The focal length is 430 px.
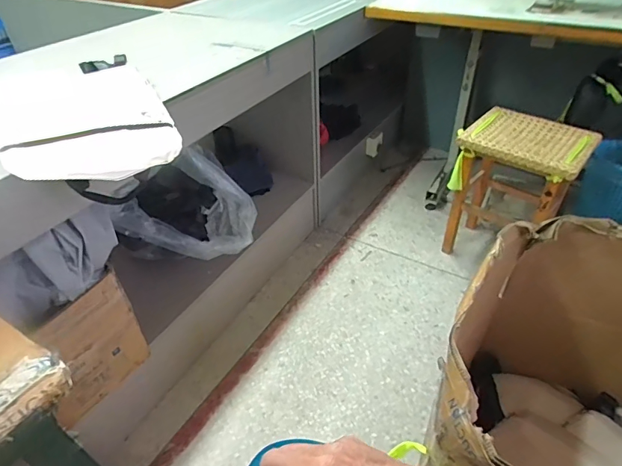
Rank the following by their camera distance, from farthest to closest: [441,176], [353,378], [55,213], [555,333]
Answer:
[441,176] → [353,378] → [555,333] → [55,213]

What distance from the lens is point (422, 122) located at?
86.90 inches

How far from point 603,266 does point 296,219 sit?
1.08m

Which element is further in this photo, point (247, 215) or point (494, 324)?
point (247, 215)

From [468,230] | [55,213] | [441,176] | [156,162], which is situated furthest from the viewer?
[441,176]

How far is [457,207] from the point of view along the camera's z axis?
1503 mm

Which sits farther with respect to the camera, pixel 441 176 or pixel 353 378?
pixel 441 176

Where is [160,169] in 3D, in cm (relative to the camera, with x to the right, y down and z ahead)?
(-38.8, -16.3, 109.9)

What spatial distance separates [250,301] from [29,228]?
2.677 feet

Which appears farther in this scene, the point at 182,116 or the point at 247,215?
the point at 247,215

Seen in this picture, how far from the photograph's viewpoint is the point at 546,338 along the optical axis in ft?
3.20

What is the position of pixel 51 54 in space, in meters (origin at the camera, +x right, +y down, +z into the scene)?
(-0.707, -0.486, 1.162)

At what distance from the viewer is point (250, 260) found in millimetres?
1550

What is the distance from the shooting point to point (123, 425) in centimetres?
112.1

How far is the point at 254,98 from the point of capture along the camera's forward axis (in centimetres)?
116.5

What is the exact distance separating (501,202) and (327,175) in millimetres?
707

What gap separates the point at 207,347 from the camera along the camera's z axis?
4.294ft

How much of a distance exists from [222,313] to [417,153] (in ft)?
4.79

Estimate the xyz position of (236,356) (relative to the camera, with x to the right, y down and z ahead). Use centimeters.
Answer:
(-23.0, 38.3, 131.9)

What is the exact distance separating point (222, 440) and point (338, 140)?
124.4cm

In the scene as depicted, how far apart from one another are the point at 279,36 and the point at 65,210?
2.520 feet

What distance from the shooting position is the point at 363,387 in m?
1.21

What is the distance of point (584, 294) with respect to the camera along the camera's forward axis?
0.86 meters
